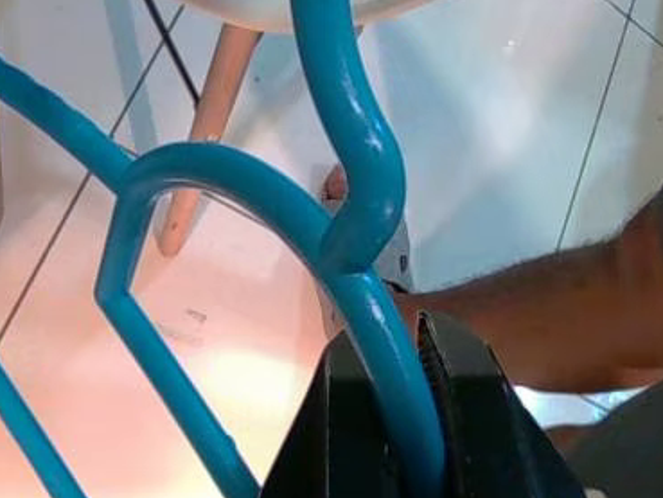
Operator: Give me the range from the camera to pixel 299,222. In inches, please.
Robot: I'd say 3.0 in.
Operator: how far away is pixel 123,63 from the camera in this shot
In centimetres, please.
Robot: Roughly 73.5 cm from the viewpoint.
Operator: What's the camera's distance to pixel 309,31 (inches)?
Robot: I'd estimate 2.5 in.
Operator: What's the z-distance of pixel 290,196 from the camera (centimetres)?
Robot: About 7.8 cm from the camera.
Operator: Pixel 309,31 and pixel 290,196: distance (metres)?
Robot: Estimated: 0.019 m.
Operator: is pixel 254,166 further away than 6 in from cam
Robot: no
